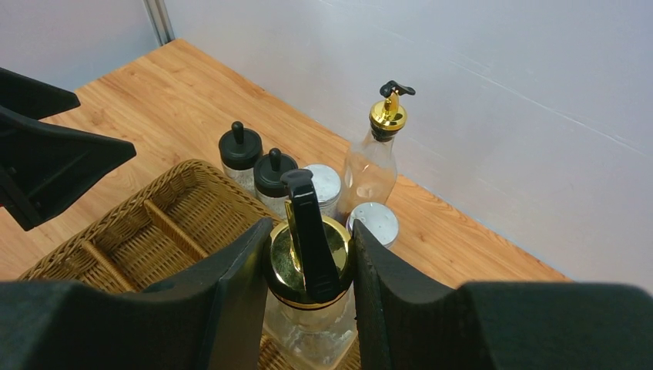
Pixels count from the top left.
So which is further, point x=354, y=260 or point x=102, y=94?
point x=102, y=94
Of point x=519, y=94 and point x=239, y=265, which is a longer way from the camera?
point x=519, y=94
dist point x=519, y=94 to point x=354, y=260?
15 inches
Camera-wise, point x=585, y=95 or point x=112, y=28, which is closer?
point x=585, y=95
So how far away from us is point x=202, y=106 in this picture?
26 inches
